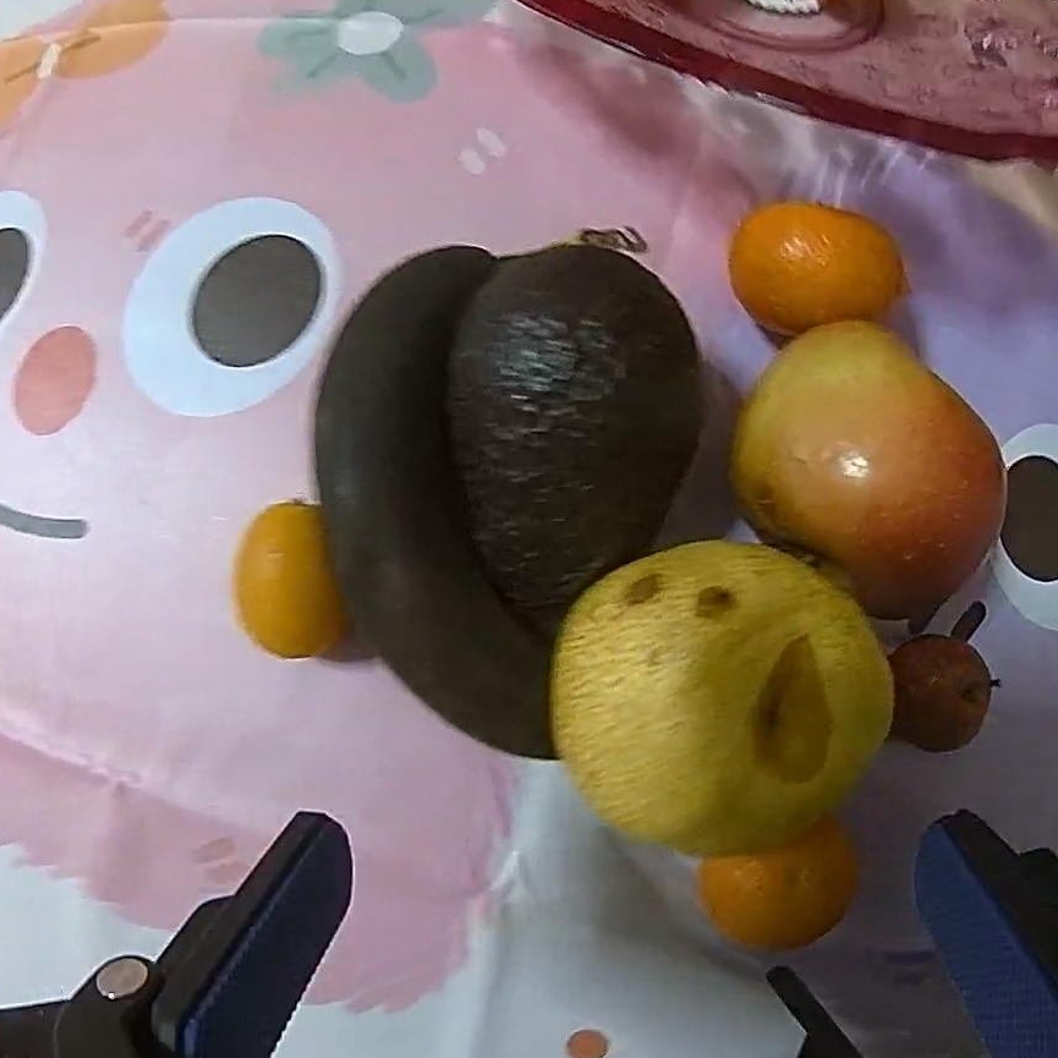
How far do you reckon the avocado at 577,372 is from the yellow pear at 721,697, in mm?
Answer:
My estimate is 68 mm.
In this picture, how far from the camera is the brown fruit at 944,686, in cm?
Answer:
Depth: 18.4 cm.
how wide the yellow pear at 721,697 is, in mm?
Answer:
I'd say 67 mm.
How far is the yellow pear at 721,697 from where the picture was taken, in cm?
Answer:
13.4 cm, roughly.
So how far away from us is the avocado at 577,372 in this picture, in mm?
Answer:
It's about 142 mm away.
